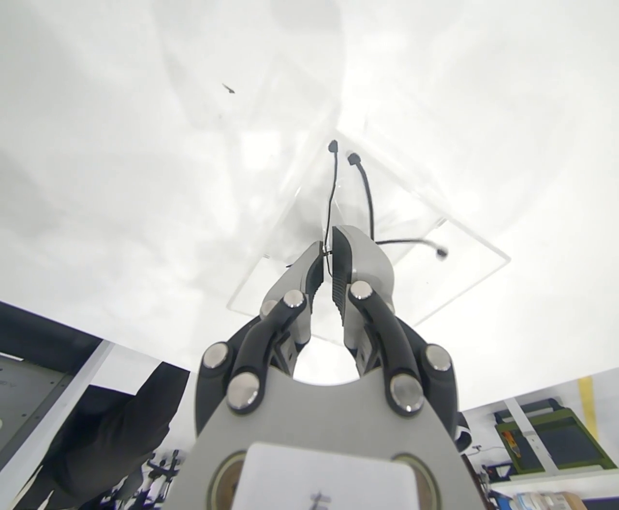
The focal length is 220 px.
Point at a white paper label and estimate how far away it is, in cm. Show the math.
Position in the image: (278, 477)
Edges: (241, 476), (414, 476)
Size in the image = 414 - 241 = 173 px
Physical size ≈ 3.6 cm
Depth = focal length * physical size / size in the image = 220 * 3.6 / 173 = 4.6 cm
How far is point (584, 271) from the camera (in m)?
0.158
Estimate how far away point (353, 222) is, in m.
0.131
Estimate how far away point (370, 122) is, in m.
0.100
